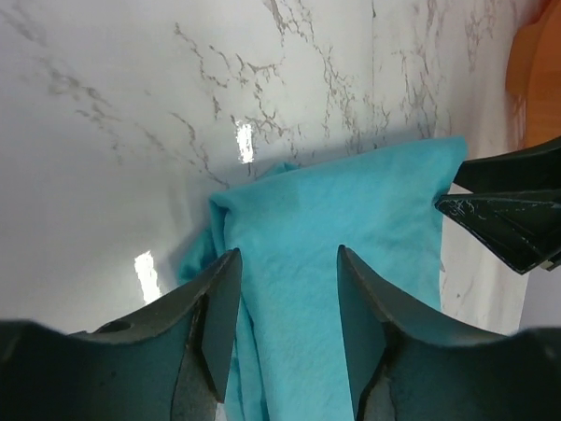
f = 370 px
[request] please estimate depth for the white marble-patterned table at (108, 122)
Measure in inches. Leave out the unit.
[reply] 5.2
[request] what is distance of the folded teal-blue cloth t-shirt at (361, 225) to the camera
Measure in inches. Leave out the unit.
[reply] 8.9
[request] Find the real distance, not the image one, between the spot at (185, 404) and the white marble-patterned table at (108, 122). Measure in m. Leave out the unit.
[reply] 0.101
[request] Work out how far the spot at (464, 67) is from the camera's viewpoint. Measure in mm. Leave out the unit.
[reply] 308
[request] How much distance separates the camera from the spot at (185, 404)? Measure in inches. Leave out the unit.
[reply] 3.0
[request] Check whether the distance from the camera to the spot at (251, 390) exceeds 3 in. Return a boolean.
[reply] True
